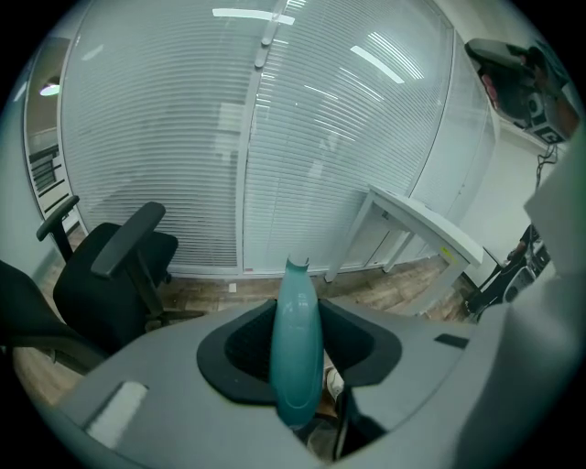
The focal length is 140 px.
Measured in 3D, the distance from point column 190, row 245 to point column 205, row 133 is 57.7 cm.
The distance from the camera to point column 252, row 109 is 36.8 cm.
The segment joining point column 298, row 152 and point column 182, row 137 has a length of 46.3 cm.
The camera sees point column 205, row 133 at a depth of 38.6 cm.
